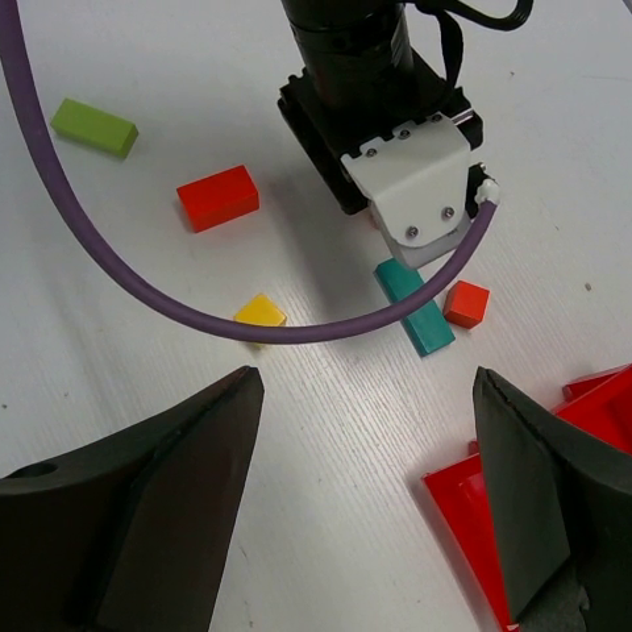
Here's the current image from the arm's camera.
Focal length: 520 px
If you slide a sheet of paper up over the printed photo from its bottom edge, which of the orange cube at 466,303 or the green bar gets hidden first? The orange cube
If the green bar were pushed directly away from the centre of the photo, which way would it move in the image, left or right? Left
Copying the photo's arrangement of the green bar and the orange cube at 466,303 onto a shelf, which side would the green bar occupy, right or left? Left
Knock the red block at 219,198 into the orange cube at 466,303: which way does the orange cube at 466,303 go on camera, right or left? Right
